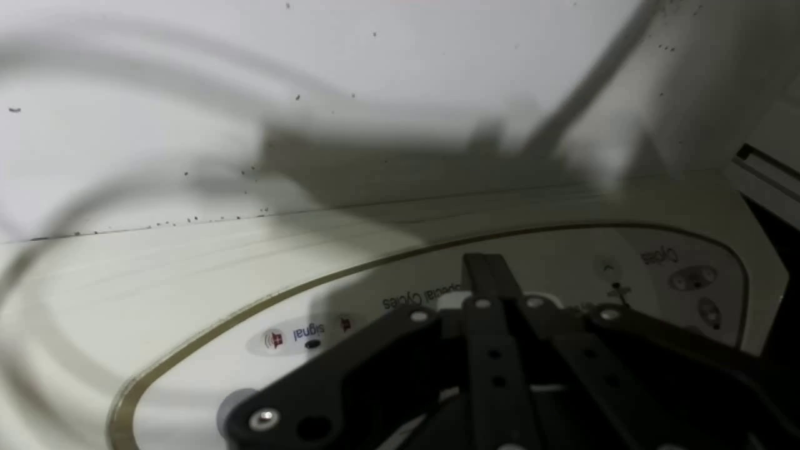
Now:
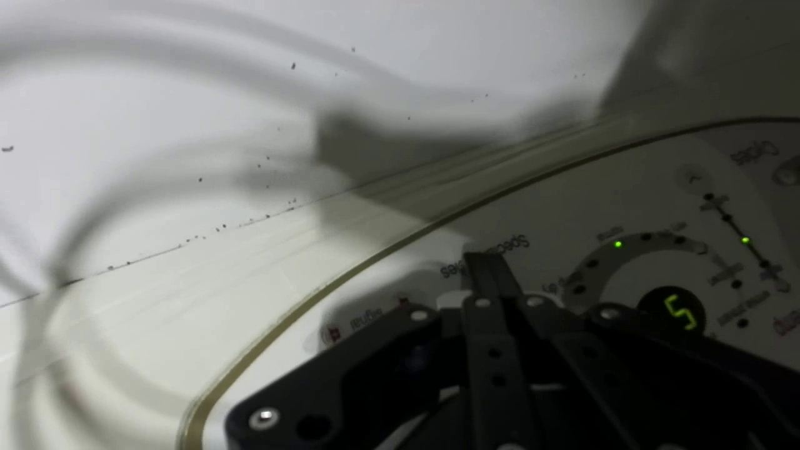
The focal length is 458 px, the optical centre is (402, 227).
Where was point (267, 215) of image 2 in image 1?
[238, 217]
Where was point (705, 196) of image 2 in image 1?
[613, 284]
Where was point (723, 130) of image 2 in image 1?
[640, 231]
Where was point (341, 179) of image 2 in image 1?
[308, 196]
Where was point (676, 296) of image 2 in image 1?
hidden
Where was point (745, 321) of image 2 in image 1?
hidden
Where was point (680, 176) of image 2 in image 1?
[597, 263]
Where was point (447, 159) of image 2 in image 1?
[409, 202]
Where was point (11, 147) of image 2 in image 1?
[18, 109]
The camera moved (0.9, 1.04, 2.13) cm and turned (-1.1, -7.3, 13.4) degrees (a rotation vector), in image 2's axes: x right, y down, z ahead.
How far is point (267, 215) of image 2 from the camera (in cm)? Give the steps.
Same point in image 1: (238, 217)
Lens distortion: small
Without the rotation = (238, 217) rotated by (1.1, 7.3, -13.4) degrees = (302, 239)
Disparity in x = 302 - 267 = 35 px
Pixels from centre = 302 - 402 = -100 px
Depth = (focal length × move right - pixels from centre × move ahead) / disparity = (458 × 0.9 - (-100) × 2.13) / 35 = (412.2 - (-213)) / 35 = 625.2 / 35 = 17.9 cm
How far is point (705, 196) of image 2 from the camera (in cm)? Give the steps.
Same point in image 1: (613, 284)
Lens distortion: small
Without the rotation = (613, 284) rotated by (1.1, 7.3, -13.4) degrees = (695, 218)
Disparity in y = 218 - 196 = 22 px
Pixels from centre = 218 - 227 = -9 px
Depth = (focal length × move down - pixels from centre × move ahead) / disparity = (458 × 1.04 - (-9) × 2.13) / 22 = (476.32 - (-19.17)) / 22 = 495.49 / 22 = 22.5 cm
